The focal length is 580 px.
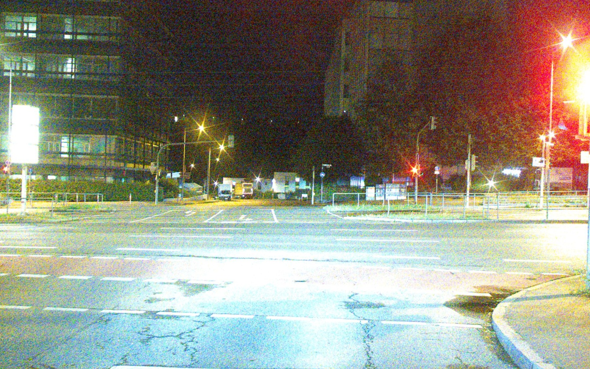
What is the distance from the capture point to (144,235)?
696 inches

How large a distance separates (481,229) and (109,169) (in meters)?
46.1

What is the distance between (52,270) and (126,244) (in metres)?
4.46

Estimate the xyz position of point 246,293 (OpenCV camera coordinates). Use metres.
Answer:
(-0.70, 1.49, 8.38)

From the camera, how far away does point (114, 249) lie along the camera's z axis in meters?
13.7

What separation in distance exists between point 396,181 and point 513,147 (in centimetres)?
1537

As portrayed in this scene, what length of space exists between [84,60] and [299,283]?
57.1 metres

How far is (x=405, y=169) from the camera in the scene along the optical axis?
51185 mm

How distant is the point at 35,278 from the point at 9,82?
57.2 meters

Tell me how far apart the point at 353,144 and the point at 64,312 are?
5383 centimetres

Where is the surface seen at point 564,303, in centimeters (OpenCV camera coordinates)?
(371, 156, 790)

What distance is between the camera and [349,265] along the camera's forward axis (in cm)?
1181

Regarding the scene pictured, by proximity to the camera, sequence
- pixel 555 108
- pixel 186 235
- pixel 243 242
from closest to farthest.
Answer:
pixel 243 242, pixel 186 235, pixel 555 108

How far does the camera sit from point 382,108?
54070 mm

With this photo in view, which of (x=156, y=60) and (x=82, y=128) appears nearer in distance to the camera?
(x=82, y=128)

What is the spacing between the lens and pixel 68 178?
5451 centimetres

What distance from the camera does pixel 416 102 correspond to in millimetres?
57695

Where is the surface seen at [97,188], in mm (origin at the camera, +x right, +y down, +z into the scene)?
(-18402, 390, 54656)

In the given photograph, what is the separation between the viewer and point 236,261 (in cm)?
1181

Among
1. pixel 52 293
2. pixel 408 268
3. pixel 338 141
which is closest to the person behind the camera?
pixel 52 293

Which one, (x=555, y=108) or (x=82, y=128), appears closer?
(x=555, y=108)

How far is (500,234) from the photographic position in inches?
732
